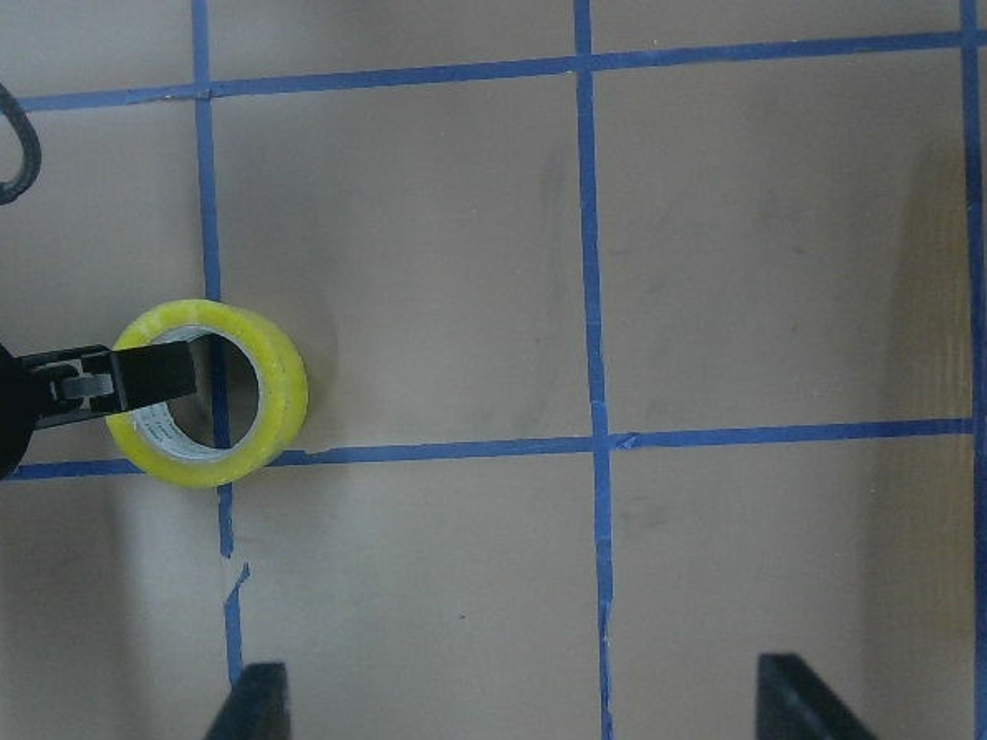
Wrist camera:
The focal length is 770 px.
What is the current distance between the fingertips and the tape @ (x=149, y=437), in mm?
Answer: 351 mm
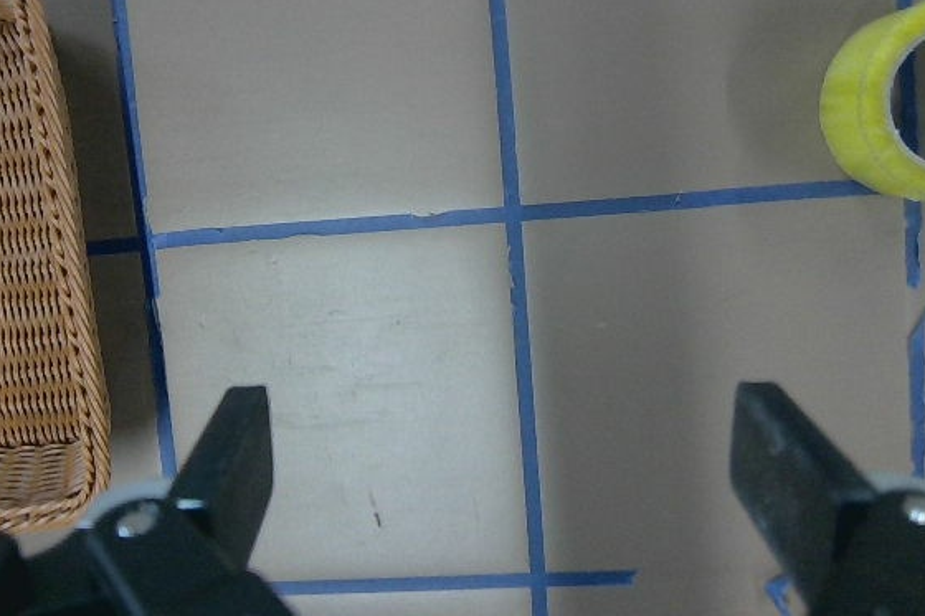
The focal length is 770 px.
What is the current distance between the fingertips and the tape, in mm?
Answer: 345 mm
